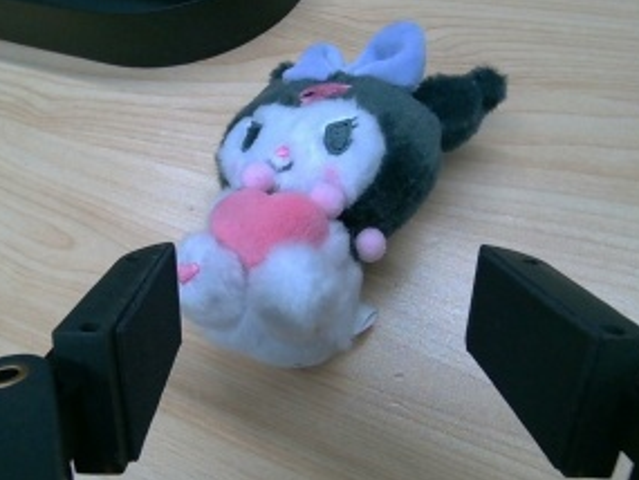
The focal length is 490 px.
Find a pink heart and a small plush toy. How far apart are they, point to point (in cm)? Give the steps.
Pink heart: pixel (258, 220), depth ≈ 12.8 cm
Small plush toy: pixel (335, 142), depth ≈ 14.1 cm
Gap across the image ≈ 3.2 cm
Depth gap = 14.1 − 12.8 = 1.3 cm
Distance = √(gap across the image² + depth gap²) = √(3.2² + 1.3²) = 3.5 cm
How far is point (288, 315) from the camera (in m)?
0.118
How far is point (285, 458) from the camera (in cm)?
14.8
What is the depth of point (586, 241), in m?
0.169
